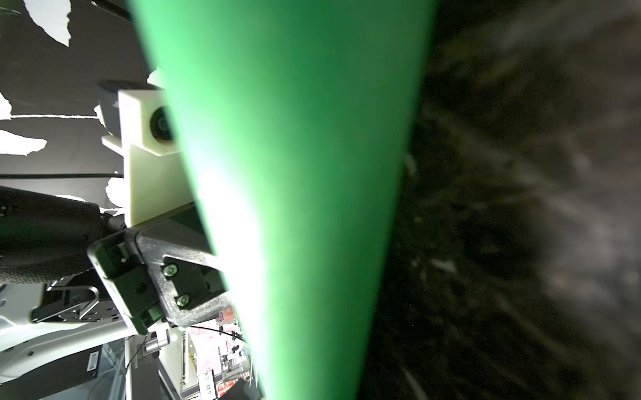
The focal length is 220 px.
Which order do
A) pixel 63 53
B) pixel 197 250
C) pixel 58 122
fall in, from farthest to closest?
1. pixel 58 122
2. pixel 63 53
3. pixel 197 250

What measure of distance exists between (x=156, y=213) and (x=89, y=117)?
21.12 inches

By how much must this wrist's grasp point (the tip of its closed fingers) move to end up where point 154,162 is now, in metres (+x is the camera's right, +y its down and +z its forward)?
(-0.095, -0.074, 0.035)

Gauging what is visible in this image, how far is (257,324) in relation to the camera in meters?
0.072

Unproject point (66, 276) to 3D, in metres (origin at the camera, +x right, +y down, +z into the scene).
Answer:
(-0.179, 0.048, 0.160)

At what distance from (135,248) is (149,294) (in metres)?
0.027

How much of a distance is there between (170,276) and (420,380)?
0.131 m

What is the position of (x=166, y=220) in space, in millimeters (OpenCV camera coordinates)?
(-91, 8, 136)

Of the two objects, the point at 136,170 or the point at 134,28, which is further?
the point at 134,28

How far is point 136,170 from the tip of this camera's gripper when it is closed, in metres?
0.127

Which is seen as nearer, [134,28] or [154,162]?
[154,162]

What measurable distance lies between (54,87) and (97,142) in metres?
0.107

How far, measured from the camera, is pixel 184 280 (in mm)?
131

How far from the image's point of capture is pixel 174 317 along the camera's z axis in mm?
138

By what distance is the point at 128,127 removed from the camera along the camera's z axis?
11.7 cm

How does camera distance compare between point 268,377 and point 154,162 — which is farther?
point 154,162

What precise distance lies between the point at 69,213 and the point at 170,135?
12.9 centimetres

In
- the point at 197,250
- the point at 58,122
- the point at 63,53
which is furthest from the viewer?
the point at 58,122

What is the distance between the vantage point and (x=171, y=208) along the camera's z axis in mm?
144

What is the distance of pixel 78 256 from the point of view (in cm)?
16.6

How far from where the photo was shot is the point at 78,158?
0.494 m

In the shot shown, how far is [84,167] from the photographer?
50.4 centimetres

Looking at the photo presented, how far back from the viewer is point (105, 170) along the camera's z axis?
1.717 feet

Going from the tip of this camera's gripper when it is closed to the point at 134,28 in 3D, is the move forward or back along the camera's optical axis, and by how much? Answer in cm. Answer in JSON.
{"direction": "forward", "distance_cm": 35.3}

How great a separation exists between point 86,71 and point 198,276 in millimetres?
576

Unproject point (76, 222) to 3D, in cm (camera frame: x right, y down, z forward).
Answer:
(-18.5, 1.2, 17.3)
